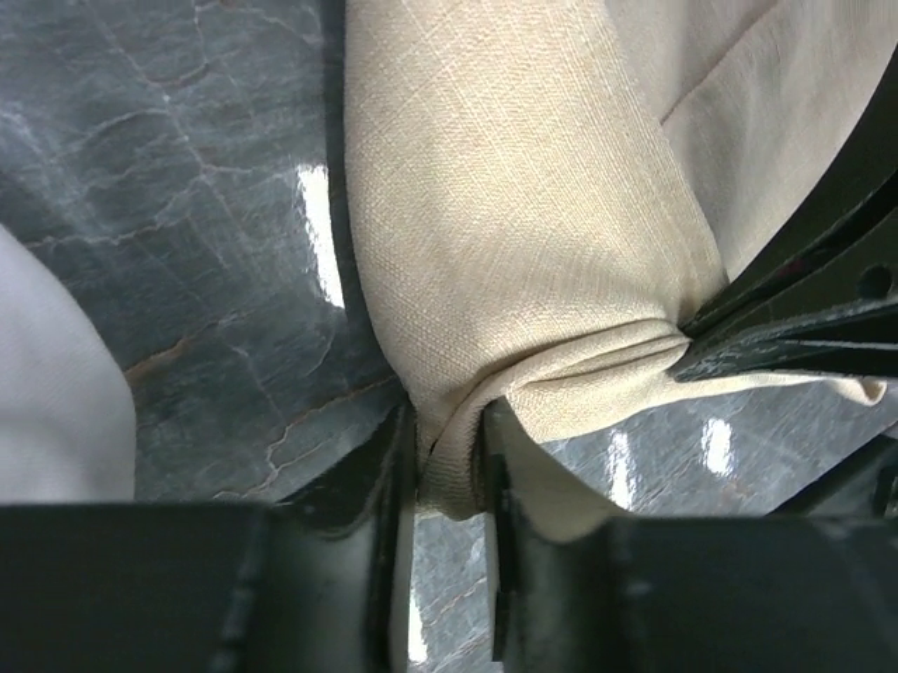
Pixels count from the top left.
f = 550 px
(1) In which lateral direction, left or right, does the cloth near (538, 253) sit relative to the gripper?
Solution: right
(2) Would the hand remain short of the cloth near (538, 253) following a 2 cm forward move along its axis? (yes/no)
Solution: yes
